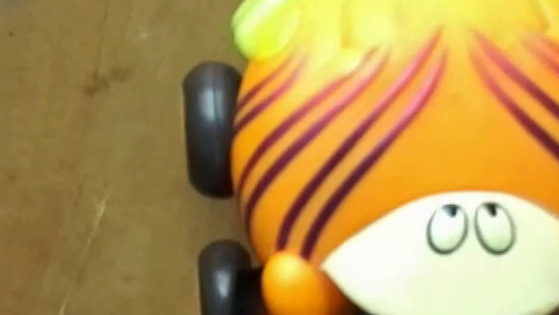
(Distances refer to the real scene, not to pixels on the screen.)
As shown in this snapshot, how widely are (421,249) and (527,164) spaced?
0.89 inches

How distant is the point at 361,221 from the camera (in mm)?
132

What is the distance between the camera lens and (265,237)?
0.141 m

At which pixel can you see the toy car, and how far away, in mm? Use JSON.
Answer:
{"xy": [454, 265], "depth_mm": 129}

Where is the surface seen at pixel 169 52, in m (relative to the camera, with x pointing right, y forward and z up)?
(-0.028, 0.208, 0.027)

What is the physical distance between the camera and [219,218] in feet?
0.744

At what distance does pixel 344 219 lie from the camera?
132 mm

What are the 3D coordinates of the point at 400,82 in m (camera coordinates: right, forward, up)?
(0.020, 0.131, 0.012)

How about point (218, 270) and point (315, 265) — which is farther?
point (218, 270)

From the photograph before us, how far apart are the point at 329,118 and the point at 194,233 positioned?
0.345 feet

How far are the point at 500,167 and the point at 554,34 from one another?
26 millimetres

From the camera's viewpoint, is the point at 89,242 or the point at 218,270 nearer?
the point at 218,270

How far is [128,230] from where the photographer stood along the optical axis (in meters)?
0.226

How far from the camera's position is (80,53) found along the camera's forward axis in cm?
20.6

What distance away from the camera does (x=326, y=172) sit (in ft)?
0.432

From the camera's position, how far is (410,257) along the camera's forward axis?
5.11 inches

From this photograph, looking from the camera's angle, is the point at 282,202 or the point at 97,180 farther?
the point at 97,180

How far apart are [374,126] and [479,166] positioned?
0.061ft
